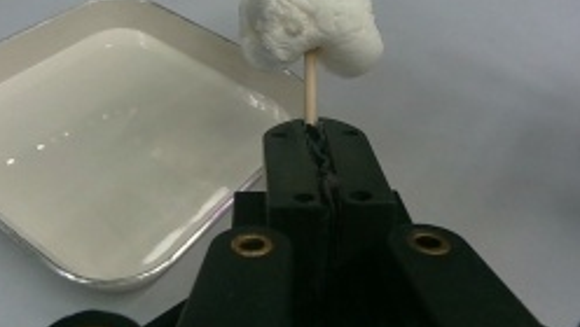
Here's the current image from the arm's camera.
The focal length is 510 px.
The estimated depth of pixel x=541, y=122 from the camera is 301 mm.
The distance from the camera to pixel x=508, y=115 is 301 mm.
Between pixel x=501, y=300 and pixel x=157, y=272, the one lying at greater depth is pixel x=157, y=272.
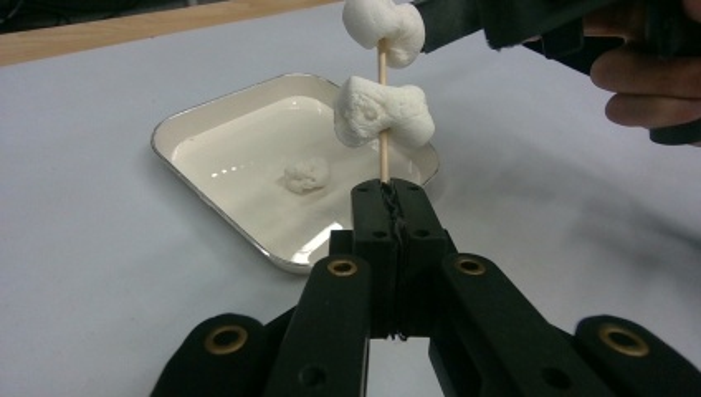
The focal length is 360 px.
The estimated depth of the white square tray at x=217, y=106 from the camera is 258 mm.
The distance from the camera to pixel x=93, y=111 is 255 mm.
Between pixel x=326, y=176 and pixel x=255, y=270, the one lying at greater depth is pixel x=326, y=176.
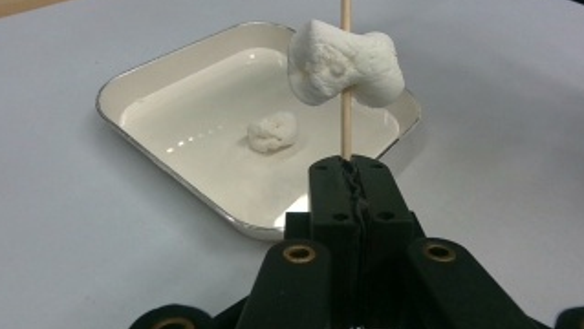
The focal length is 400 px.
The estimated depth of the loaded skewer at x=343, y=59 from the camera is 131 mm.
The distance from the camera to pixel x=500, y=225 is 209 mm.
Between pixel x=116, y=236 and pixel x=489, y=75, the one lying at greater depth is pixel x=489, y=75.
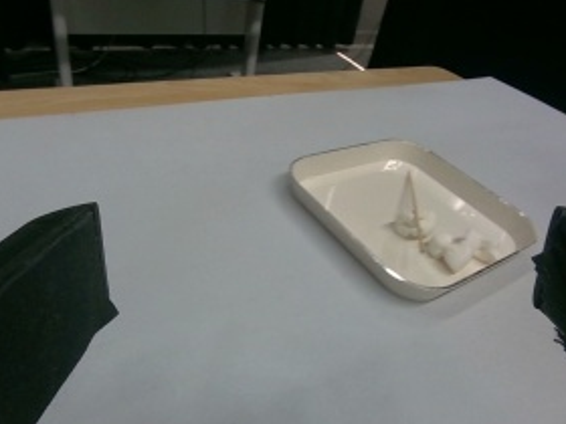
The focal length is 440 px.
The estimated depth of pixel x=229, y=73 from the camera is 2023 mm.
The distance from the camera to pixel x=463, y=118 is 523 mm.
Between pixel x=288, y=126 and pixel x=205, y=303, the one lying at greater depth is pixel x=288, y=126.
